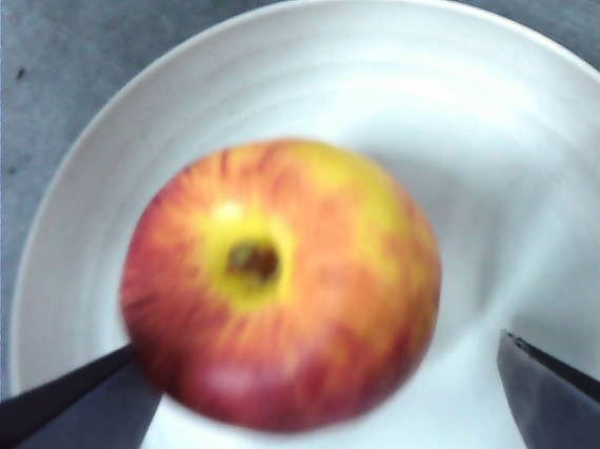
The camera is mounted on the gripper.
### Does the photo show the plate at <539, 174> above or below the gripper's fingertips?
Above

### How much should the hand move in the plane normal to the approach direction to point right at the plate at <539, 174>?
5.5 centimetres to the right, then 4.3 centimetres up

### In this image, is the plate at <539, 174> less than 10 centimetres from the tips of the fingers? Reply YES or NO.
YES

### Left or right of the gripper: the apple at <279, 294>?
Left!

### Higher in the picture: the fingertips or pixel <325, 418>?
The fingertips

